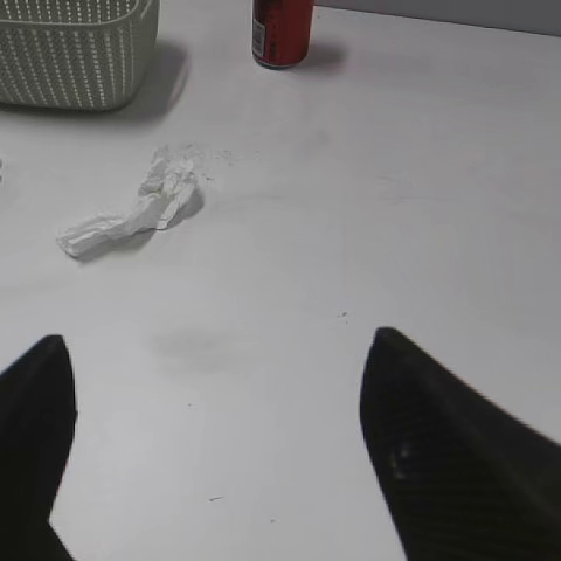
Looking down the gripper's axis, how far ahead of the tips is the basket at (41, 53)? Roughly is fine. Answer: Around 16 in forward.
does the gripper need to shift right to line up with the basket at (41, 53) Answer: nope
